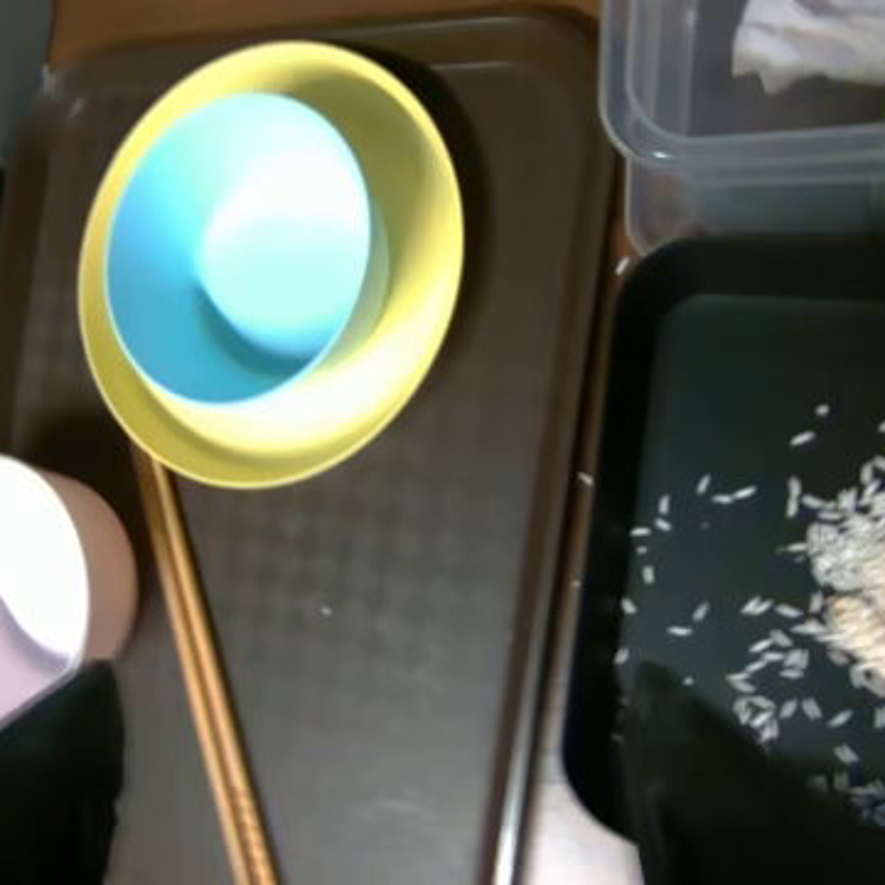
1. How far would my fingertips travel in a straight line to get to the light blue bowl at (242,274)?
About 0.280 m.
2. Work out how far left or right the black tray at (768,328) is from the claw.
0.135 m right.
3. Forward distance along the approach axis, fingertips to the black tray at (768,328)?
About 0.188 m.
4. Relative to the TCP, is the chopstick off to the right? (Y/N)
N.
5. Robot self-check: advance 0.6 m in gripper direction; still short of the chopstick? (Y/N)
N.
